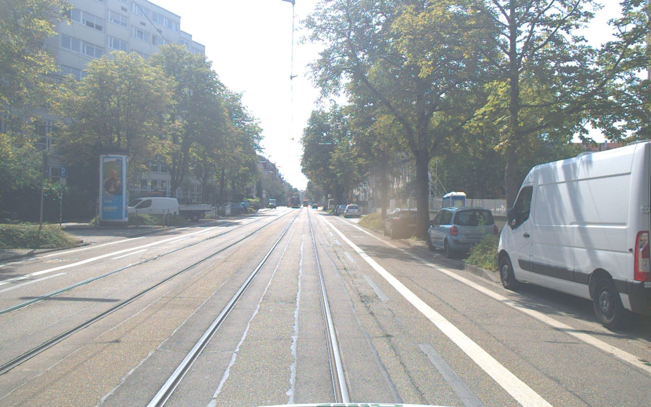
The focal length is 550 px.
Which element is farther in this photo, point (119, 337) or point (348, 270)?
point (348, 270)

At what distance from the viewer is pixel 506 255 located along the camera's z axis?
38.6 ft

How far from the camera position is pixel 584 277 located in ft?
27.6

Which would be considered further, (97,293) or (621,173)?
(97,293)

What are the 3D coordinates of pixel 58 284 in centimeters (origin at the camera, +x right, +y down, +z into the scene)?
(-511, 150, 1027)

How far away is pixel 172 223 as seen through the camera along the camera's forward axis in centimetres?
3560

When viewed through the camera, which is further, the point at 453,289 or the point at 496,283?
the point at 496,283

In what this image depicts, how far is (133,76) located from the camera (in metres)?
31.7

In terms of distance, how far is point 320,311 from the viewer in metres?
7.92

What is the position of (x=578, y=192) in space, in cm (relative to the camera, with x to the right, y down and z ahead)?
(389, -11, 858)

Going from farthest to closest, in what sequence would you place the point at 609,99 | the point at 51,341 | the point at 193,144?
the point at 193,144
the point at 609,99
the point at 51,341

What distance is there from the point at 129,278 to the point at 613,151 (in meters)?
8.98

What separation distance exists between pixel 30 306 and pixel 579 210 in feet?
27.6

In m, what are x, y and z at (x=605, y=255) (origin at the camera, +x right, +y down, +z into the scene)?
(3.88, 0.75, 7.76)

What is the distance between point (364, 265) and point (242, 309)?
6.67 meters

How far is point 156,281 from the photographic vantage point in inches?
417

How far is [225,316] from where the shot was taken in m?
7.57

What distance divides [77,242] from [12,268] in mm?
6810

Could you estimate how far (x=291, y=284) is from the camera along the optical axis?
34.7 ft

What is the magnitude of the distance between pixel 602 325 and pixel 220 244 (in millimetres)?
14785

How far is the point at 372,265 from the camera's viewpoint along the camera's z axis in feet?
46.8

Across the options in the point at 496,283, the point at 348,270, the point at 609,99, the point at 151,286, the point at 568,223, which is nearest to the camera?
the point at 568,223

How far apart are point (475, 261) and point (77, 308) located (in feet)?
33.0
